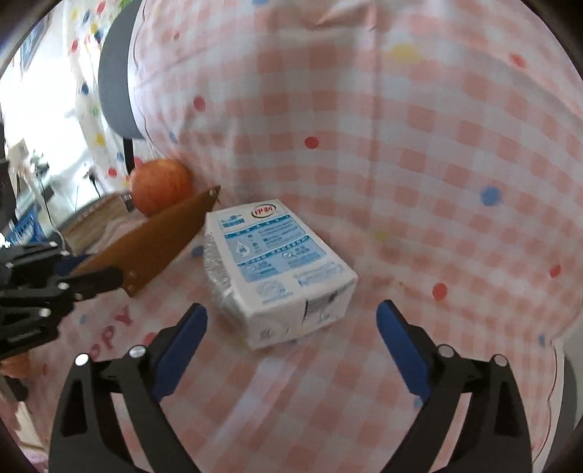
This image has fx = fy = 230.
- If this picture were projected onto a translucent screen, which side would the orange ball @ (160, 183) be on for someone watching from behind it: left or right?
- right
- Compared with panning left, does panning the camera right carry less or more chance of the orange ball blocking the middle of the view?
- less
